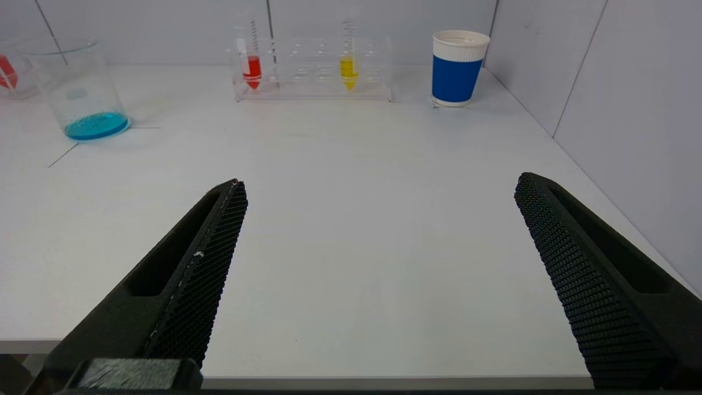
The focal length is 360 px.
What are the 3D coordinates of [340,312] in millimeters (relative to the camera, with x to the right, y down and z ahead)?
(-9, 77, 249)

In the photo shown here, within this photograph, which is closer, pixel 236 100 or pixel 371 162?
pixel 371 162

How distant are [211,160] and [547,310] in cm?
35.9

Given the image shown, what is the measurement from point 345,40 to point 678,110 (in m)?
0.51

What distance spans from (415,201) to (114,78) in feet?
1.95

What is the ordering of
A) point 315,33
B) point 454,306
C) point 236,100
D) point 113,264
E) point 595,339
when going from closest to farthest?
point 595,339 → point 454,306 → point 113,264 → point 236,100 → point 315,33

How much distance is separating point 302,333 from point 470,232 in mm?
168

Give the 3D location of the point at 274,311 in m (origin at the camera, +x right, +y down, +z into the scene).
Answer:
(-0.056, 0.077, 0.251)

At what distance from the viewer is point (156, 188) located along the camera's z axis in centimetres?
36.4

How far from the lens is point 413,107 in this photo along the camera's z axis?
0.53 metres

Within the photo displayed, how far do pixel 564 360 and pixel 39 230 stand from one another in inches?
16.84

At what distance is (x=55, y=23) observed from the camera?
63.4 cm

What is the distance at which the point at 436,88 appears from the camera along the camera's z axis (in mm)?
522

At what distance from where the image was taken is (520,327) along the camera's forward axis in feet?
0.79

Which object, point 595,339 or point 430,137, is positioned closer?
point 595,339

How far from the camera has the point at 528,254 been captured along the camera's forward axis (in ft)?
0.97

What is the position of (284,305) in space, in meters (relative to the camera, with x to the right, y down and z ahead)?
(-0.049, 0.073, 0.254)

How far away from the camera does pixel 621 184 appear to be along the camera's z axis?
0.34 m

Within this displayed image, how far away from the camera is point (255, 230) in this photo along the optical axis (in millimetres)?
317

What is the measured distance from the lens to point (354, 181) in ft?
1.24

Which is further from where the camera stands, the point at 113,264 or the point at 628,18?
the point at 628,18

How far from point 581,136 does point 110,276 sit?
48.0 cm

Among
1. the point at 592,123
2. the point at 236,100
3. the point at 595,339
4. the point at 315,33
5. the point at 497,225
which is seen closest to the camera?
the point at 595,339
